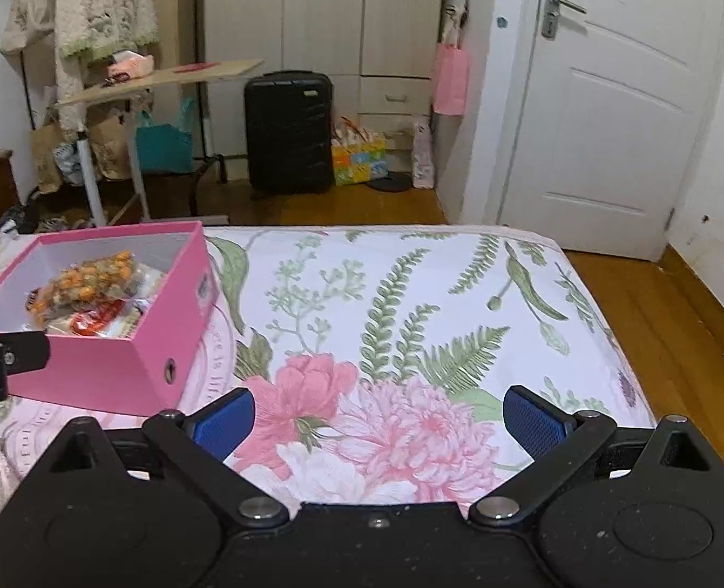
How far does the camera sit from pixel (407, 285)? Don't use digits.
fifty-three centimetres
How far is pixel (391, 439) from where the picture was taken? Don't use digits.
thirty-five centimetres
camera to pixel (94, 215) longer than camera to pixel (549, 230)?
nope
